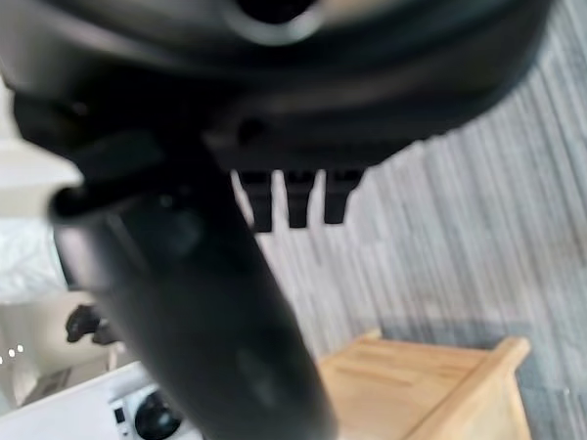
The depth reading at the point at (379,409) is 49.1 cm.
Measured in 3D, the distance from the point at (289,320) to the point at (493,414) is 61.6 cm.
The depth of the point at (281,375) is 7.8 cm.
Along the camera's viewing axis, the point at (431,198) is 75.4 cm out.
